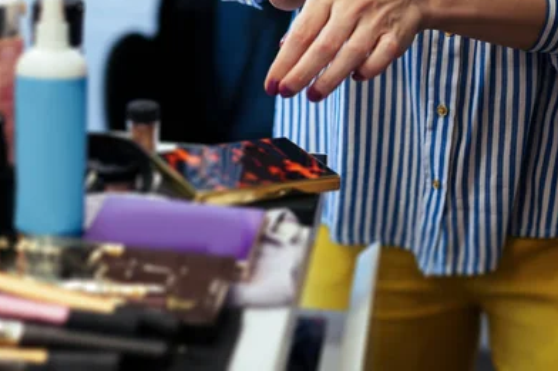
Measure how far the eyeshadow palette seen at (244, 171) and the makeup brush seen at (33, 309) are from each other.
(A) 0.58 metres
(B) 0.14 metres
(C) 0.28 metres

(C)

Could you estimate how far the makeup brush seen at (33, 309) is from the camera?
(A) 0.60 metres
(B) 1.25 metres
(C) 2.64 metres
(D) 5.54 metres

(B)

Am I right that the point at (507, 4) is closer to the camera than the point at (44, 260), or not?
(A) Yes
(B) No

(B)

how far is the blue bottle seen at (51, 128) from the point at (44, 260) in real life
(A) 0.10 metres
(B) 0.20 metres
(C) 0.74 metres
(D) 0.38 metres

(A)

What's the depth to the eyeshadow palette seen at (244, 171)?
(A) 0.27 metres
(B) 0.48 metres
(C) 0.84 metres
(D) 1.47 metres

(D)

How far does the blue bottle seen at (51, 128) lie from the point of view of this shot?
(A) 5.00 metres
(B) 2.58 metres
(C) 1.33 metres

(C)

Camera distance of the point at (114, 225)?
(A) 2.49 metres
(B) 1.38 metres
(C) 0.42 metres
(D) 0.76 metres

(B)

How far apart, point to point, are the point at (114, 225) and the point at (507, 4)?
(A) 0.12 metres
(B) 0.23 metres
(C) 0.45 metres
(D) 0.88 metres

(C)

